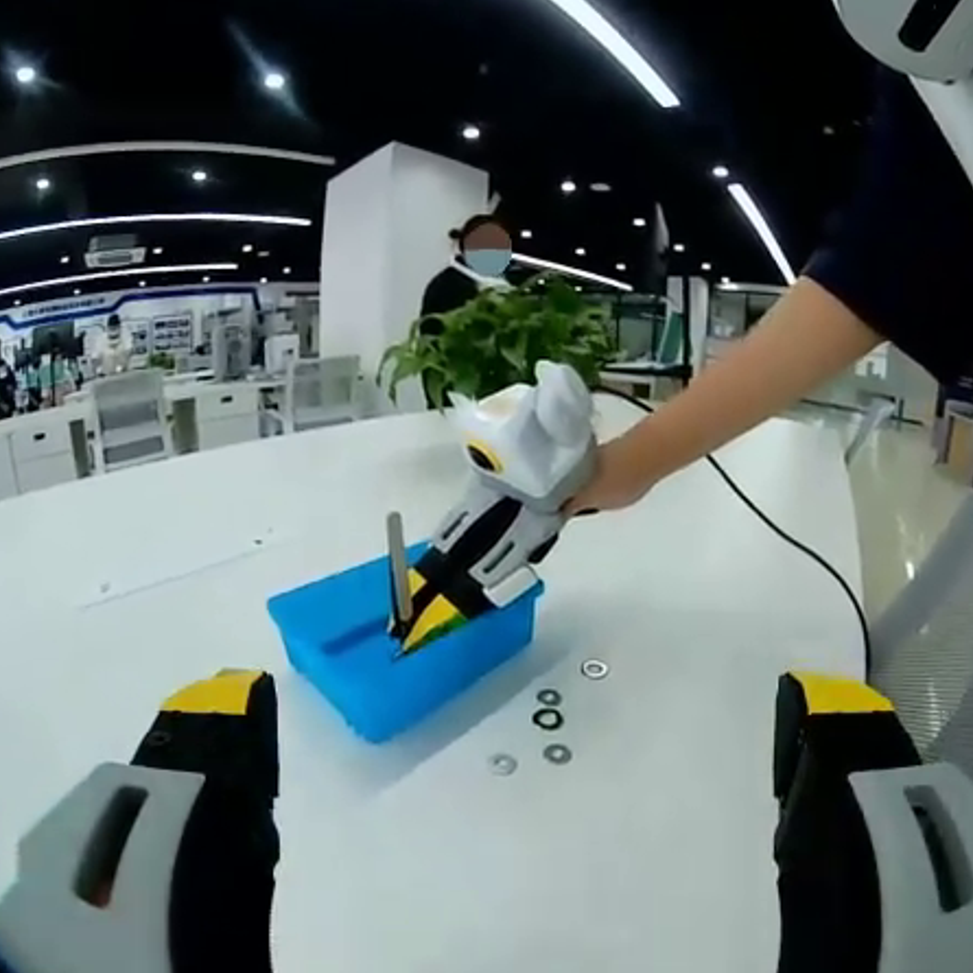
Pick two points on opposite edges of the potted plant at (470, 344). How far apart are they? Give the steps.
True size ≈ 39.7 cm
Edges: (383, 357), (608, 324)
Apparent size = √((608 − 383)² + (357 − 324)²) = 227 px
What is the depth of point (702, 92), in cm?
226.8
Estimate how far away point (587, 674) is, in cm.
30.2
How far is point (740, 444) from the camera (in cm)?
108.0
